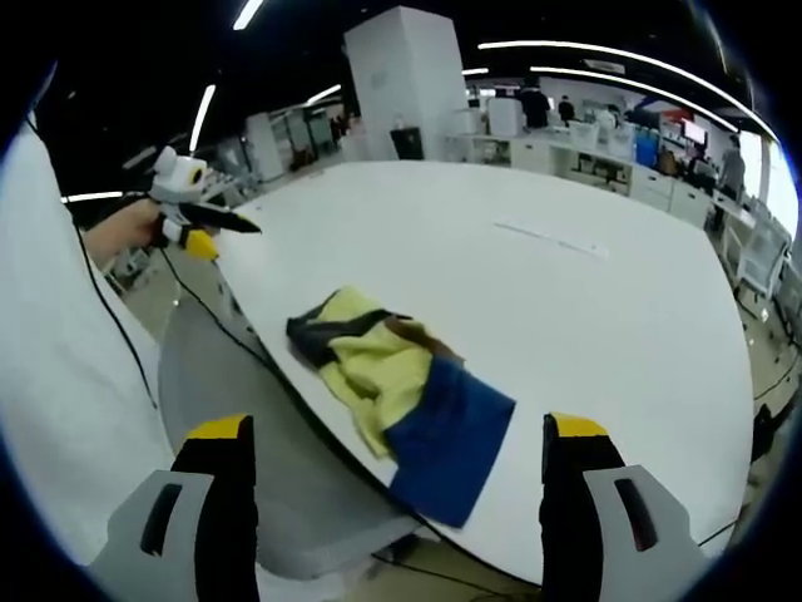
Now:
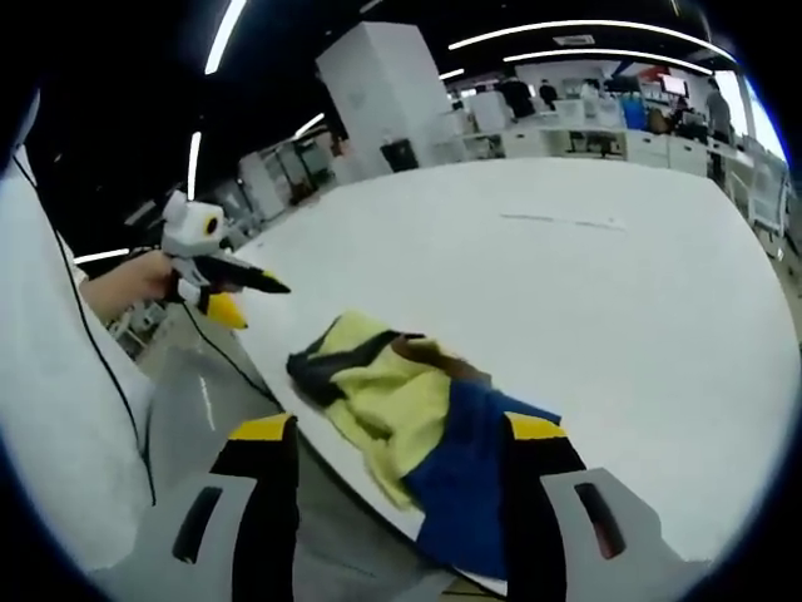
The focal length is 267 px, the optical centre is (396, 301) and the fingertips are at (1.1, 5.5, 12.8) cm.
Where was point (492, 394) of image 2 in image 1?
[463, 374]
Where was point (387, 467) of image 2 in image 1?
[371, 422]
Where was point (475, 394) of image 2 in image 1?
[450, 372]
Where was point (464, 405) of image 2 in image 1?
[440, 379]
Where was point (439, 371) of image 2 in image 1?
[423, 349]
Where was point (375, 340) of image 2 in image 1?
[369, 316]
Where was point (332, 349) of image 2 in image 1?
[330, 318]
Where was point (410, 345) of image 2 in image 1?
[401, 324]
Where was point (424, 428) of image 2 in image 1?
[406, 393]
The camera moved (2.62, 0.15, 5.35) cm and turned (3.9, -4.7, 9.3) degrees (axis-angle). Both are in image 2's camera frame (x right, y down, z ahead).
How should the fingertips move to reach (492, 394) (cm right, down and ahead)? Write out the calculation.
In image 1: (463, 374)
Lens distortion: too large to triangulate
Depth by eye ≈ 20.9 cm
Right of the camera ≈ 8.2 cm
Down from the camera ≈ 8.1 cm
Offset = (right, down, depth) − fingertips = (8.2, 8.1, 20.9) − (1.1, 5.5, 12.8) = (7.1, 2.6, 8.1) cm
Would the fingertips close on that exact spot? no
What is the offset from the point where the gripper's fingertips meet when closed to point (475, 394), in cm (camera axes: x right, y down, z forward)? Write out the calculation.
In image 1: (450, 372)
Lens distortion: too large to triangulate
Depth by eye ≈ 20.8 cm
Right of the camera ≈ 6.7 cm
Down from the camera ≈ 7.8 cm
Offset = (right, down, depth) − fingertips = (6.7, 7.8, 20.8) − (1.1, 5.5, 12.8) = (5.6, 2.3, 8.0) cm
Would the fingertips close on that exact spot? no
